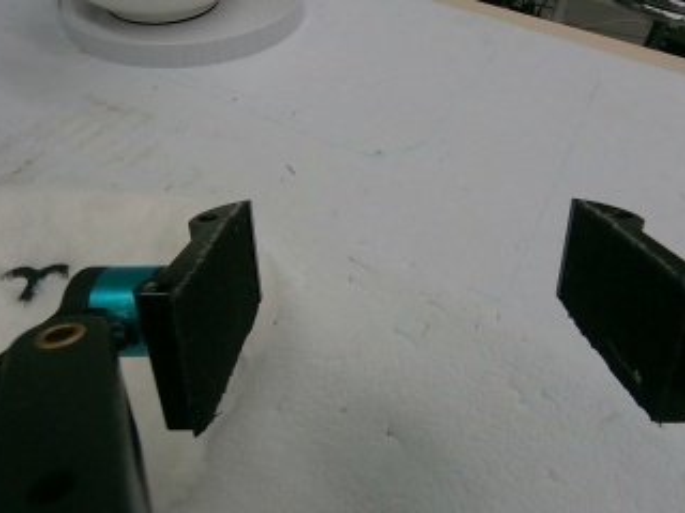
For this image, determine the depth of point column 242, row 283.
Somewhere near 10.7 cm.
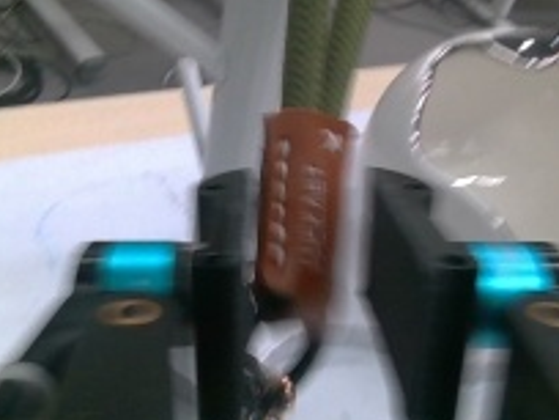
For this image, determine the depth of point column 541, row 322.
Somewhere near 7.2 cm.
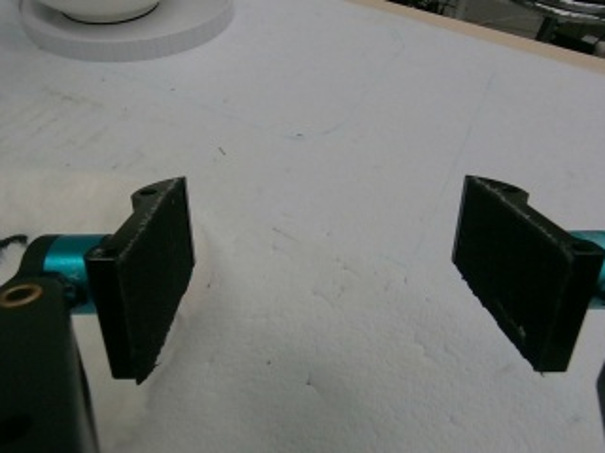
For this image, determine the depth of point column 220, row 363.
Somewhere near 15.4 cm.
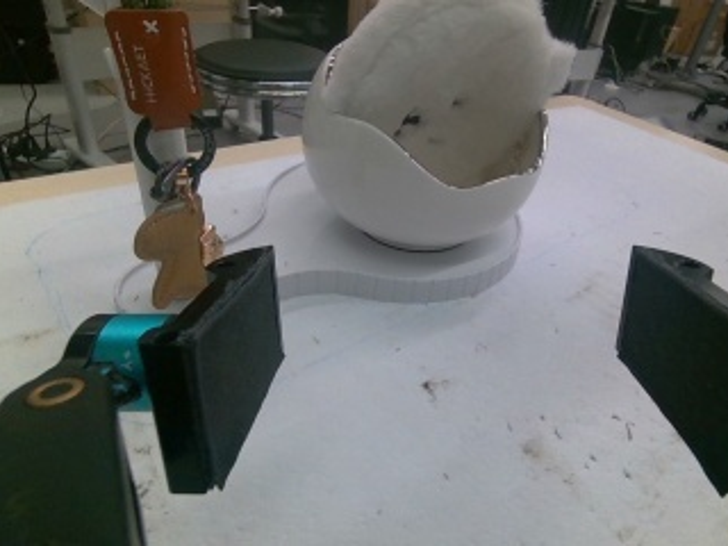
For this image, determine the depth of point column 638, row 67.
Somewhere near 358.2 cm.
